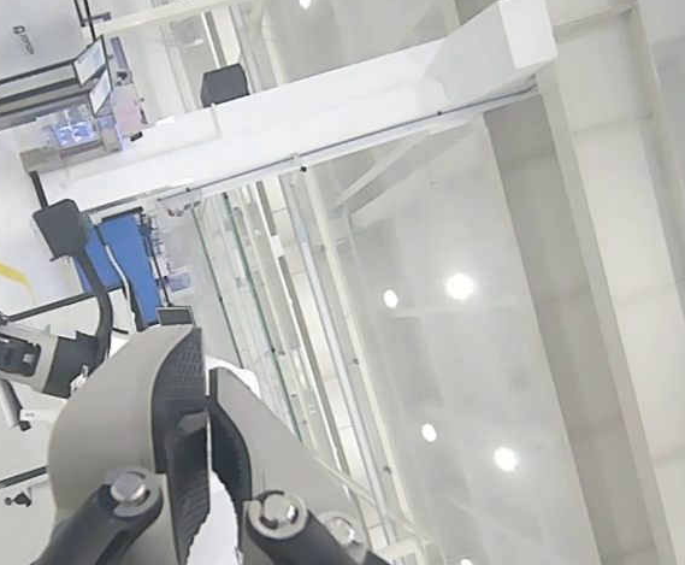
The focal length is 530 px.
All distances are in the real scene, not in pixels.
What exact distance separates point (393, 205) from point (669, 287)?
1.831m

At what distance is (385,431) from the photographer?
15.970ft

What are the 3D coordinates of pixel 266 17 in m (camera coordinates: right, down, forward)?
(-0.692, -2.123, 4.662)

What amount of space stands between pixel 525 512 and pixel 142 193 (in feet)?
11.619

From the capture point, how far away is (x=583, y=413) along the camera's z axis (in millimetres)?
3934

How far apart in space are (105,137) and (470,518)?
4.081m

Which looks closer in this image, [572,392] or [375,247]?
[572,392]

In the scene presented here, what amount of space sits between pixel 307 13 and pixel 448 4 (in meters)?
1.105

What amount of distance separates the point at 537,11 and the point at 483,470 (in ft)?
10.012

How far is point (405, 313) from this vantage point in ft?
15.557

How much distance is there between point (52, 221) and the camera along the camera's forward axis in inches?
13.63

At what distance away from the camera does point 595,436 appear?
3.904m

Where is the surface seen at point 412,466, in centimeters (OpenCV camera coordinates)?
(54.9, 163.5, 481.7)

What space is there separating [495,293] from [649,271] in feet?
2.821

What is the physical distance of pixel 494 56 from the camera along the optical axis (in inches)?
139.81

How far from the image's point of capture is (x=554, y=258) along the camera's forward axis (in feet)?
12.914

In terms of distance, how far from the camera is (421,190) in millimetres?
4414

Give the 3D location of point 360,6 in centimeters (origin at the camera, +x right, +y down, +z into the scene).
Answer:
(3.8, -195.7, 434.6)

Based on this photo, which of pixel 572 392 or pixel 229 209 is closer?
pixel 572 392

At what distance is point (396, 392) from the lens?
4786 millimetres
